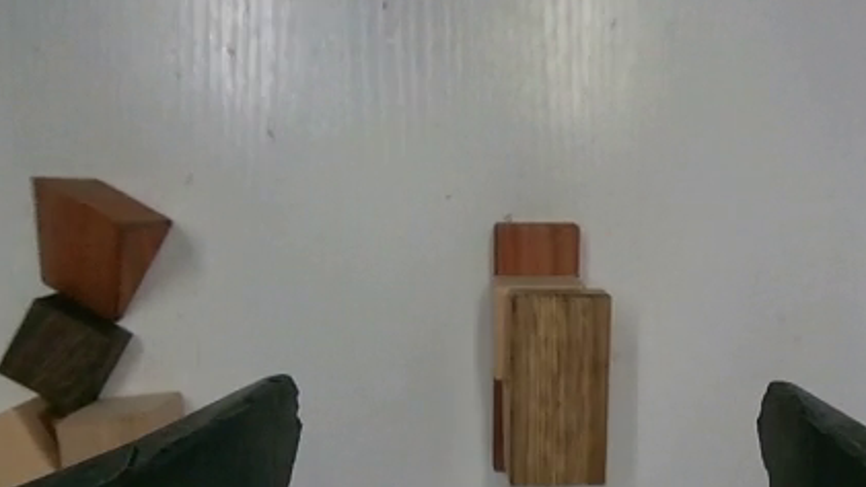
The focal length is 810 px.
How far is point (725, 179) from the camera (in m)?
0.298
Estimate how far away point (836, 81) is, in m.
0.297
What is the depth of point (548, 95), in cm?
28.8
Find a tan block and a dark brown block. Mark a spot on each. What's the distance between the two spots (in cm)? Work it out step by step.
Tan block: pixel (11, 451), depth ~ 25.9 cm
Dark brown block: pixel (66, 352), depth ~ 27.1 cm
Offset across the image ~ 3.3 cm
Depth offset = 27.1 - 25.9 = 1.2 cm
Total distance = sqrt(offset across the image**2 + depth offset**2) = sqrt(3.3**2 + 1.2**2) = 3.5 cm
